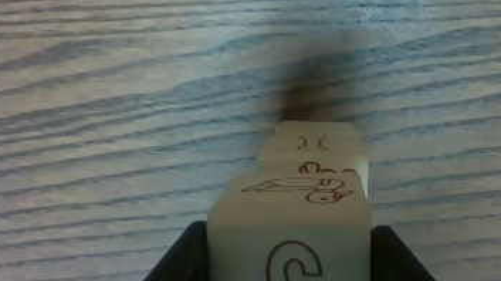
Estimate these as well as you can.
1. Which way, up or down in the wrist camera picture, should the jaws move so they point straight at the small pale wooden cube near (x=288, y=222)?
up
